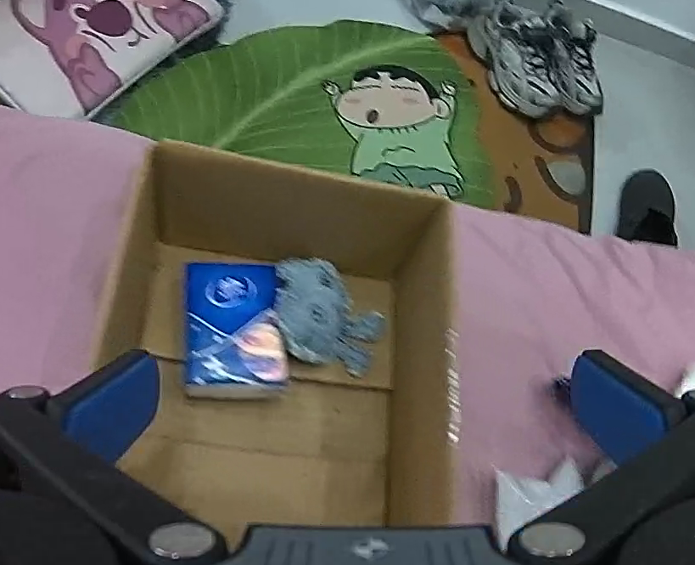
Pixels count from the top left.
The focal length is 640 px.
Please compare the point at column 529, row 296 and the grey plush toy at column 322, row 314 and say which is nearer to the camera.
I'd say the grey plush toy at column 322, row 314.
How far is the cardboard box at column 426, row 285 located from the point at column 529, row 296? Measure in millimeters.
That's roughly 119 mm.
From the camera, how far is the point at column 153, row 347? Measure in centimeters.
Estimated at 32.9 cm.
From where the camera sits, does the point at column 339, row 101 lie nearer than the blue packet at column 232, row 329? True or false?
false
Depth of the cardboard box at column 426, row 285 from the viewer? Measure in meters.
0.321 m or so.
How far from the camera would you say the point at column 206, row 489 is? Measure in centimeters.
Close to 31.1 cm.
